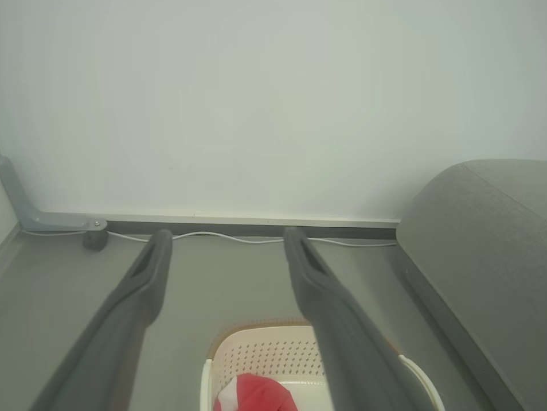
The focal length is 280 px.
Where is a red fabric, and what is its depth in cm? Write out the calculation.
Position in the image: (264, 395)
Opposite edges: (237, 392), (289, 392)
Size in the image = 289 − 237 = 52 px
Physical size ≈ 9.3 cm
Depth = focal length × physical size ÷ size in the image = 280 × 9.3 ÷ 52 = 50.1 cm
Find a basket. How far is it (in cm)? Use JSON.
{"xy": [269, 349], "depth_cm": 47.0}
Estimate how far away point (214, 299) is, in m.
0.65
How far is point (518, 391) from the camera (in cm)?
39.7
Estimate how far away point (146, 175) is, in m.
0.70
